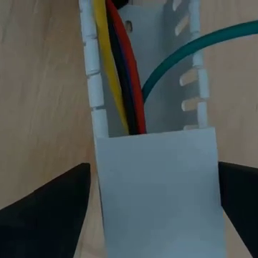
Camera-to-spot at 42,56 range in cm? No need to be exact. Don't use digits.
Answer: Thirteen centimetres.
What's the camera depth reading for the spot at 216,76 in cm? No need to be exact. Don't use digits.
Answer: Fourteen centimetres.
Which has the larger depth value, the spot at 245,58 or the spot at 54,239?
Answer: The spot at 245,58.
Compute the depth of the spot at 99,119 in camera coordinates. (in cm) No need to be exact. Don't use digits.
Answer: Eight centimetres.
